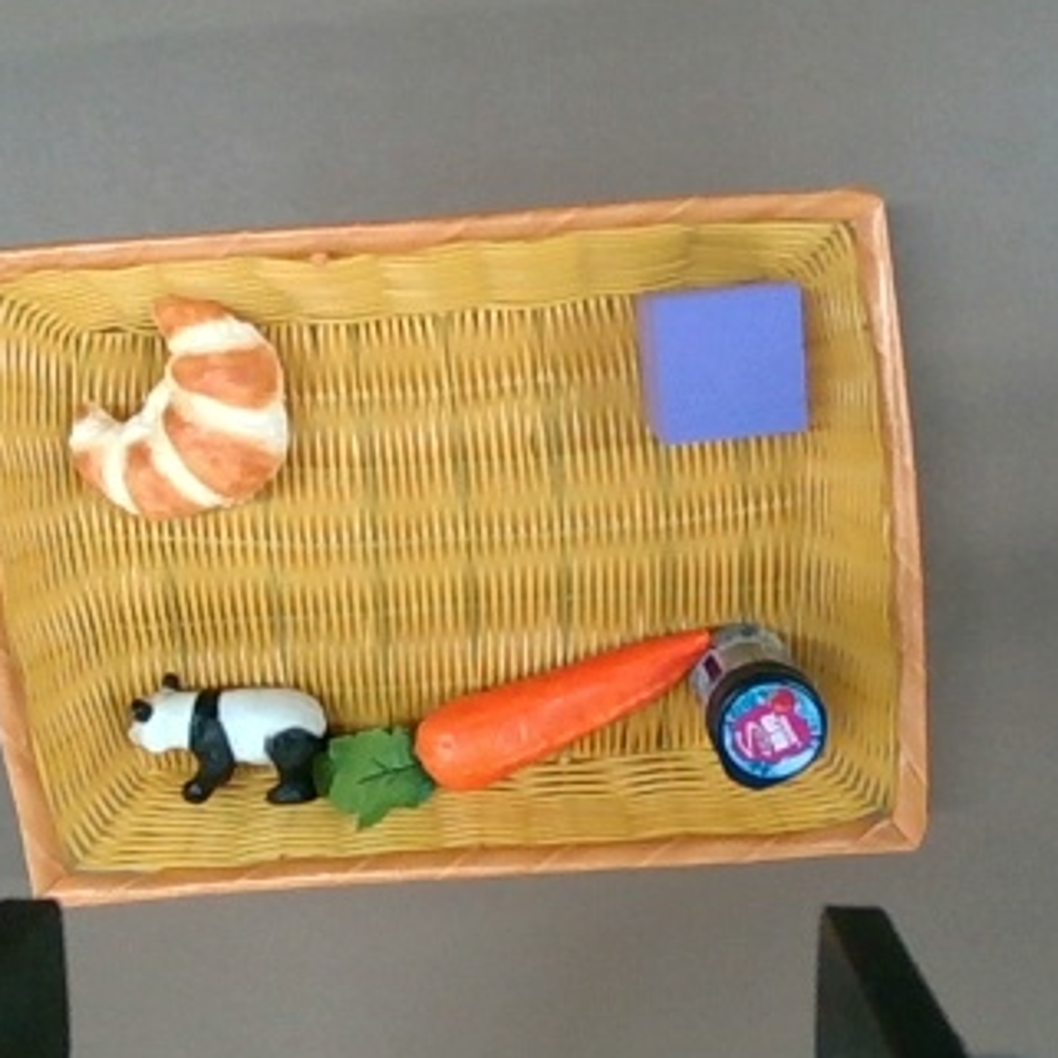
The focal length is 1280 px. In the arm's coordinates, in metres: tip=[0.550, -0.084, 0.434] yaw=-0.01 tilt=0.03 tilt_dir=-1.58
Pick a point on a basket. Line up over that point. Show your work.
Basket: at (479, 519)
Where the gripper would land: (500, 525)
Gap right in the image ≈ -0.010 m
Gap up in the image ≈ 0.003 m
Image right, in the arm's axes = (cos(yaw), sin(yaw)) = (cos(-0.01), sin(-0.01)) = (1.000, -0.010)
Image up, in the arm's axes = (-sin(yaw), cos(yaw)) = (0.010, 1.000)
Move = gap right × image right + gap up × image up = -0.010 × (1.000, -0.010) + 0.003 × (0.010, 1.000) = (-0.010, 0.003) m
Target = tip + move = (0.550, -0.084) + (-0.010, 0.003) = (0.540, -0.081) m
Distance to move = √((-0.010)² + 0.003²) = 0.010 m
Lined up to begin with (within 0.02 m)? 0.010 < 0.02, so yes
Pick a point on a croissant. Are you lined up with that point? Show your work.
Croissant: at (205, 436)
Where the gripper would land: (500, 525)
Gap right in the image ≈ -0.123 m
Gap up in the image ≈ 0.047 m
Image right, in the arm's axes = (cos(yaw), sin(yaw)) = (cos(-0.01), sin(-0.01)) = (1.000, -0.010)
Image up, in the arm's axes = (-sin(yaw), cos(yaw)) = (0.010, 1.000)
Move = gap right × image right + gap up × image up = -0.123 × (1.000, -0.010) + 0.047 × (0.010, 1.000) = (-0.123, 0.048) m
Target = tip + move = (0.550, -0.084) + (-0.123, 0.048) = (0.427, -0.036) m
Distance to move = √((-0.123)² + 0.048²) = 0.132 m
Lined up (within 0.02 m)? 0.132 ≥ 0.02, so no
